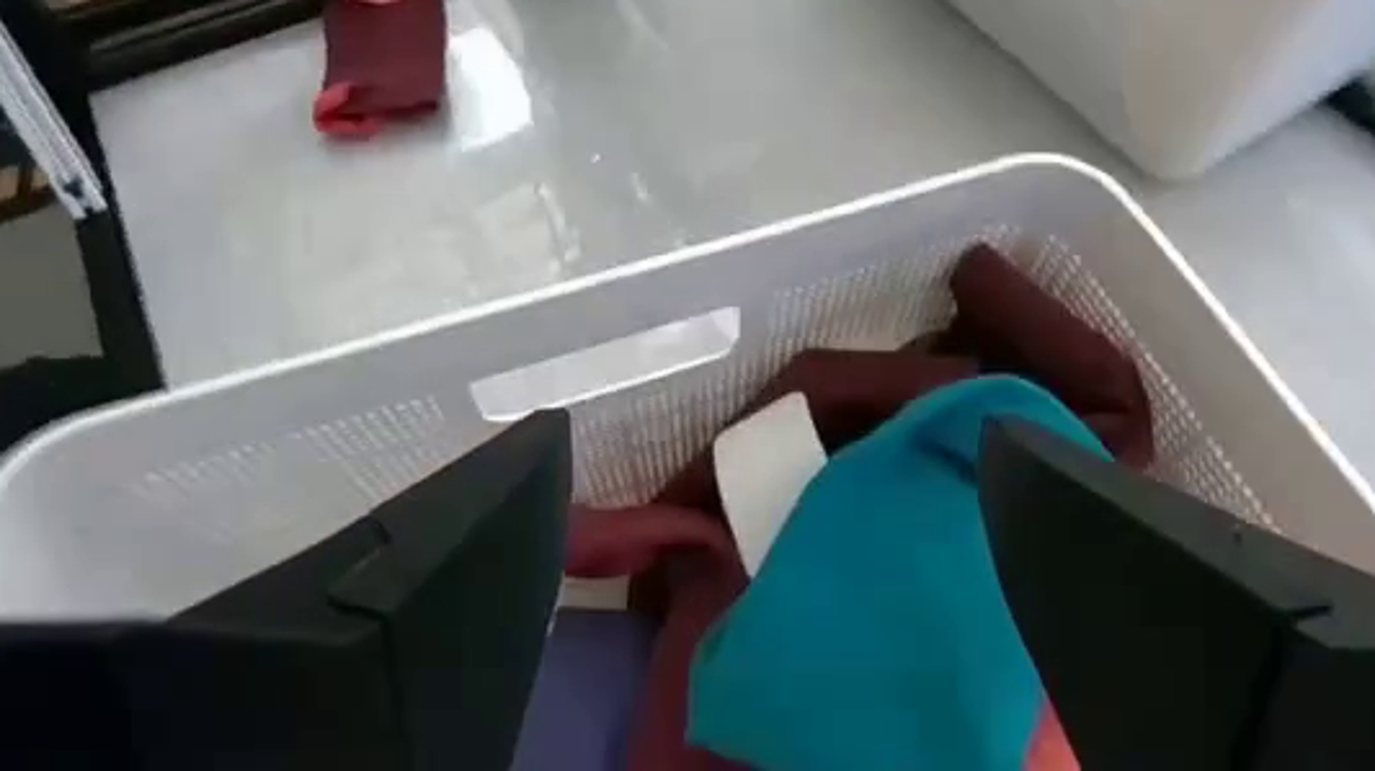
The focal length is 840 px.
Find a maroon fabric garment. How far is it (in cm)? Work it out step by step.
Pixel: (385, 9)
Endpoints: (326, 46), (445, 57)
Size in the image = sqrt((445 - 326)^2 + (57 - 46)^2) = 120 px
Physical size: about 8.0 cm
Distance from the camera = focal length * physical size / size in the image = 840 * 8.0 / 120 = 56.0 cm
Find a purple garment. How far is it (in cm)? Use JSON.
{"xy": [597, 653], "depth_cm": 31.2}
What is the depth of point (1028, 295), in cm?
25.7
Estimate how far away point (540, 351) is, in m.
0.23
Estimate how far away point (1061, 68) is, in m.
0.54
